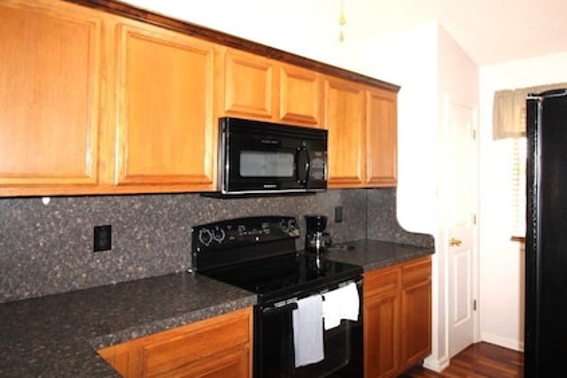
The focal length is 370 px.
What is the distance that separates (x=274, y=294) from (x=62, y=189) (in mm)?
1004

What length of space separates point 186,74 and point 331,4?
1596mm

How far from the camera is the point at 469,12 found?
265 cm

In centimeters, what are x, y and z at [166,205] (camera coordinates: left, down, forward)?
(64, 9, 214)

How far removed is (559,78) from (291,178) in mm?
2550

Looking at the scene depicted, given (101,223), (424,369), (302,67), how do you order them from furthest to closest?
(424,369) → (302,67) → (101,223)

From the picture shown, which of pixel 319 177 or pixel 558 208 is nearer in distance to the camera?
pixel 558 208

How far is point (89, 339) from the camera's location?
1333mm

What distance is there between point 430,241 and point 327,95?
1398mm

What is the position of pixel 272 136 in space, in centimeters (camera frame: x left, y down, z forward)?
(5, -31, 214)

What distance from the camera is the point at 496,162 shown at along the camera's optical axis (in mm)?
3288

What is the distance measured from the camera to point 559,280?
978 millimetres

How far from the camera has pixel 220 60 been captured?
1988 millimetres

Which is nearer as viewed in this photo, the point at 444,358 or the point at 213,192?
the point at 213,192

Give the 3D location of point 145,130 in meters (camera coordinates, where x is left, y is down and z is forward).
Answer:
(0.62, -0.27, 1.76)

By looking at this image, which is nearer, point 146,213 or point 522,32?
point 146,213

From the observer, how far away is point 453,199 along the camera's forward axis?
307 centimetres

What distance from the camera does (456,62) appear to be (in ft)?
9.99

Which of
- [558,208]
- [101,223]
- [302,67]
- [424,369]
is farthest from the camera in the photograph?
[424,369]

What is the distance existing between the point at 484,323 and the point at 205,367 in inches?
114

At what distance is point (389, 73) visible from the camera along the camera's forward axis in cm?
312

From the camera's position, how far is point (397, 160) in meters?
3.07

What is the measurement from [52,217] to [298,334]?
127 cm
